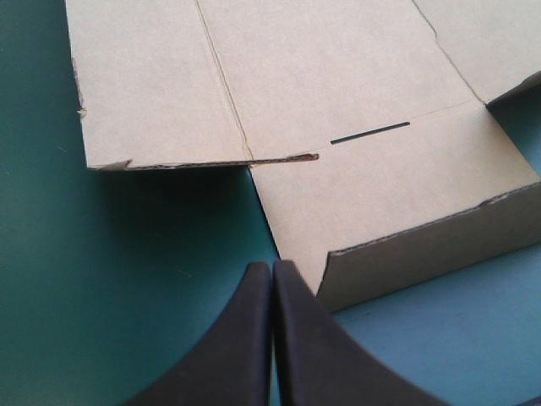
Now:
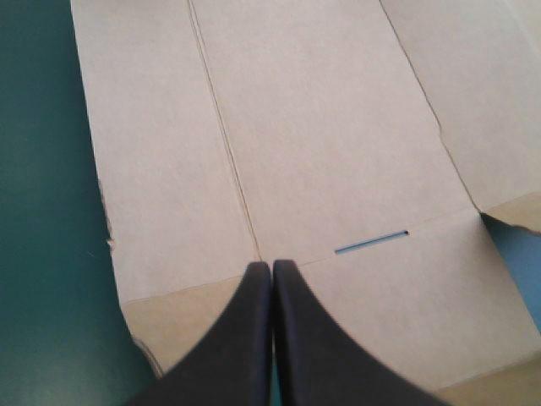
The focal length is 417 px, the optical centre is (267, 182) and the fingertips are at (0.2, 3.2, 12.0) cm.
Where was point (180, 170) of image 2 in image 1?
[163, 64]
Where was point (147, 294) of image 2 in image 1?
[120, 162]
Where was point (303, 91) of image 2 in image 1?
[292, 7]
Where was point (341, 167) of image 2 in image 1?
[335, 69]
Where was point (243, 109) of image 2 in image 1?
[230, 20]
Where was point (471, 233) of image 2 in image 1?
[477, 122]
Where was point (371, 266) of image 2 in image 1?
[371, 153]
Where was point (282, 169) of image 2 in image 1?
[272, 71]
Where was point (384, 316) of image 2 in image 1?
[387, 198]
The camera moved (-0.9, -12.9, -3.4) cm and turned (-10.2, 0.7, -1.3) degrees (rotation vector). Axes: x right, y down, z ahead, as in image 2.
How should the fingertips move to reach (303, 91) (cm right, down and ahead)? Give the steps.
In image 1: (292, 7)
Lens distortion: small
Corrected for the turn = (292, 7) rotated by (10.2, -0.7, 1.3) degrees = (294, -88)
Disparity in y = -88 - 91 = -179 px
Pixels from centre = -88 - 182 = -270 px
Depth = (focal length × move down - pixels from centre × move ahead) / disparity = (417 × (-12.9) - (-270) × (-3.4)) / (-179) = (-5379.3 - 918) / (-179) = -6297.3 / (-179) = 35.2 cm
Right of the camera = (x - centre x) × depth / focal length = (303 - 267) × 35.2 / 417 = 3.0 cm
Down from the camera = (y - centre y) × depth / focal length = (91 - 182) × 35.2 / 417 = -7.7 cm
Offset = (right, down, depth) - fingertips = (3.0, -7.7, 35.2) - (0.2, 3.2, 12.0) = (2.8, -10.9, 23.2) cm
Between the fingers? no
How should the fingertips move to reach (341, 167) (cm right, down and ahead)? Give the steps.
In image 1: (335, 69)
Lens distortion: small
Corrected for the turn = (335, 69) rotated by (10.2, -0.7, 1.3) degrees = (338, -14)
Disparity in y = -14 - 167 = -181 px
Pixels from centre = -14 - 182 = -196 px
Depth = (focal length × move down - pixels from centre × move ahead) / disparity = (417 × (-12.9) - (-196) × (-3.4)) / (-181) = (-5379.3 - 666.4) / (-181) = -6045.7 / (-181) = 33.4 cm
Right of the camera = (x - centre x) × depth / focal length = (341 - 267) × 33.4 / 417 = 5.9 cm
Down from the camera = (y - centre y) × depth / focal length = (167 - 182) × 33.4 / 417 = -1.2 cm
Offset = (right, down, depth) - fingertips = (5.9, -1.2, 33.4) - (0.2, 3.2, 12.0) = (5.7, -4.4, 21.4) cm
Between the fingers? no
